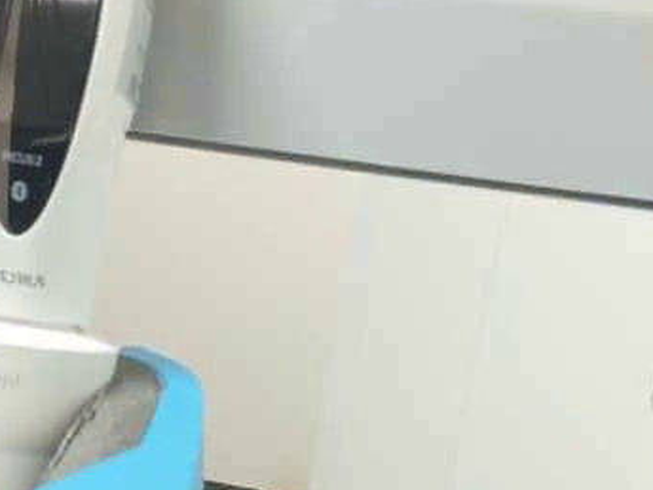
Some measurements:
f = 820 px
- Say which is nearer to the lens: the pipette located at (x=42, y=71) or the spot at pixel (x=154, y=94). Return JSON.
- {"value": "pipette located at (x=42, y=71)"}
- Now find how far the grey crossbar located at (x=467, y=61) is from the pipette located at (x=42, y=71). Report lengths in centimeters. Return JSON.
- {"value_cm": 10.0}
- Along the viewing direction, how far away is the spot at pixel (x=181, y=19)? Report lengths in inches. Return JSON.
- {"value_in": 7.5}
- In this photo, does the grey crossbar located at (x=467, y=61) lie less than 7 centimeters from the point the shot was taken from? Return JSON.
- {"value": false}
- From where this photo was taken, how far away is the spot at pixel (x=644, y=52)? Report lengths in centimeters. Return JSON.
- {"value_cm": 17.9}
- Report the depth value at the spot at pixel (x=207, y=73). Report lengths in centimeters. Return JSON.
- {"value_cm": 18.9}
